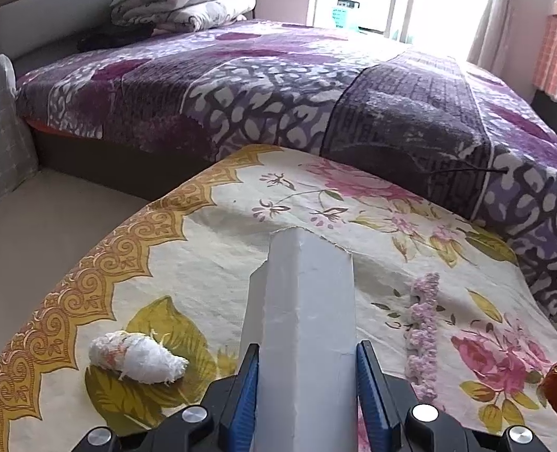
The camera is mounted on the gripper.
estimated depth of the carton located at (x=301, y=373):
9.4 cm.
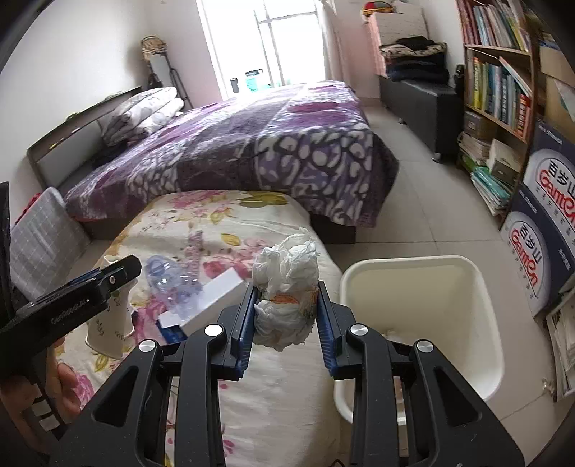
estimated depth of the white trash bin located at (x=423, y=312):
34.1 cm.
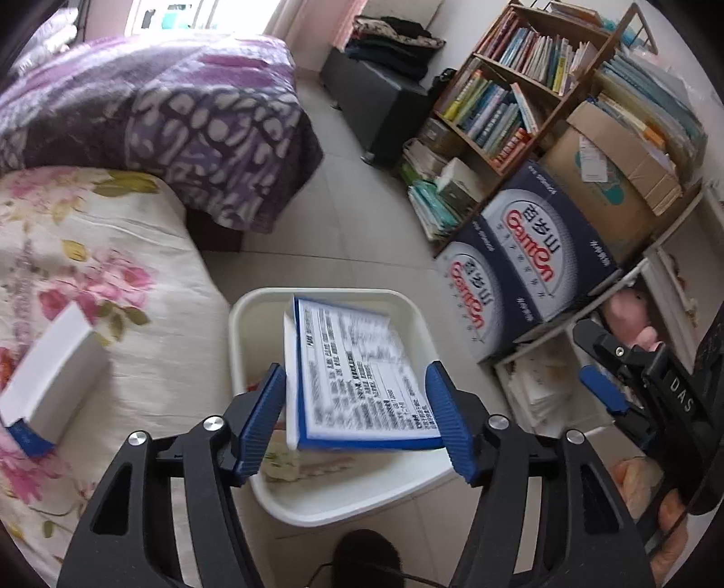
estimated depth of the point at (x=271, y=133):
36.1 cm.
